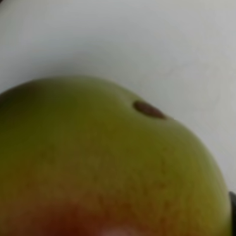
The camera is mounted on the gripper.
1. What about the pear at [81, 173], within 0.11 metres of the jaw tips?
Yes
